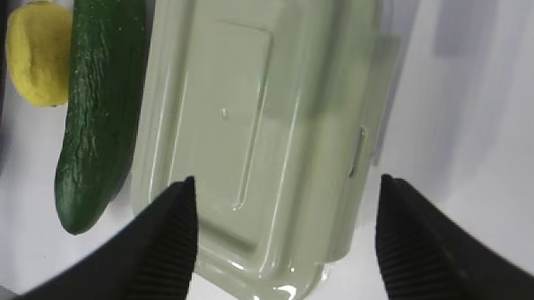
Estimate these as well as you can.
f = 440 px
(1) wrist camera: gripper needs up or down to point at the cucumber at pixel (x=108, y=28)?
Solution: up
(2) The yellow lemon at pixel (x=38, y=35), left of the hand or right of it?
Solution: left
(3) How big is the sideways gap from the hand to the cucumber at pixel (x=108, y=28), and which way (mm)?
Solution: 93 mm left
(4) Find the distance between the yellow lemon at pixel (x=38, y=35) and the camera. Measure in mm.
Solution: 271 mm
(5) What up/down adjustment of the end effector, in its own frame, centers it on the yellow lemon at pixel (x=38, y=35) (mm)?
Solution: 6 mm up
